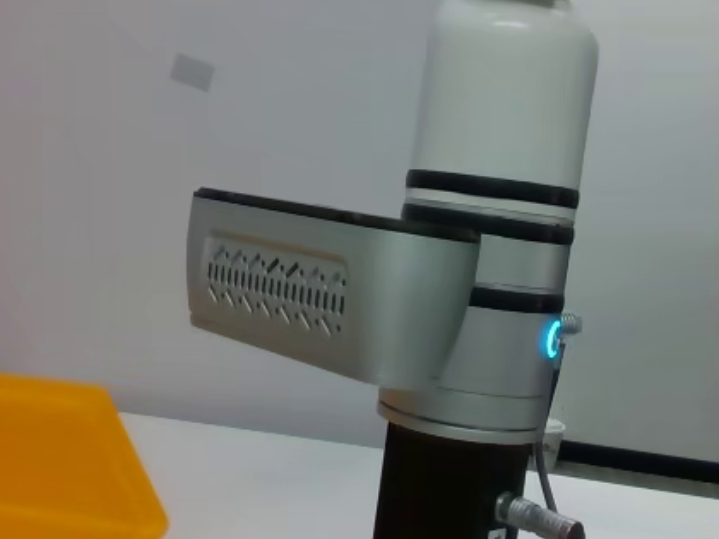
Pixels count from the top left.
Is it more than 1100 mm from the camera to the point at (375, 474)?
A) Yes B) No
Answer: B
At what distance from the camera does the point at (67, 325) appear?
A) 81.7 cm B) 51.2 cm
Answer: A
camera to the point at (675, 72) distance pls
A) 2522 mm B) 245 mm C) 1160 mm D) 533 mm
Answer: A
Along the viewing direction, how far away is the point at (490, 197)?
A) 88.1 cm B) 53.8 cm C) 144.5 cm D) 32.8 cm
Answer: D
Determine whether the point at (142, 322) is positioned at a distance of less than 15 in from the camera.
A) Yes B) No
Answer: B
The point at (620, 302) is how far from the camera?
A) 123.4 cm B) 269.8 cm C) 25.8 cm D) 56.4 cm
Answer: B
